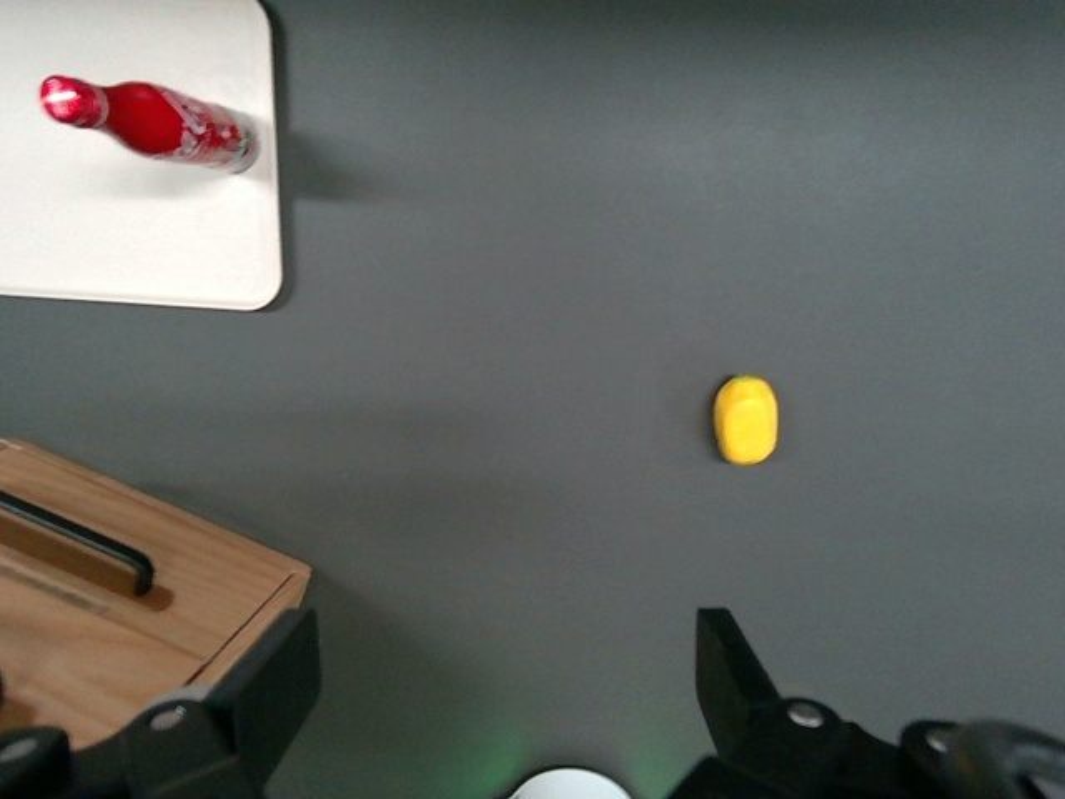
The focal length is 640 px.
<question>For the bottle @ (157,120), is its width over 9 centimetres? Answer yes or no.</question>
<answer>no</answer>
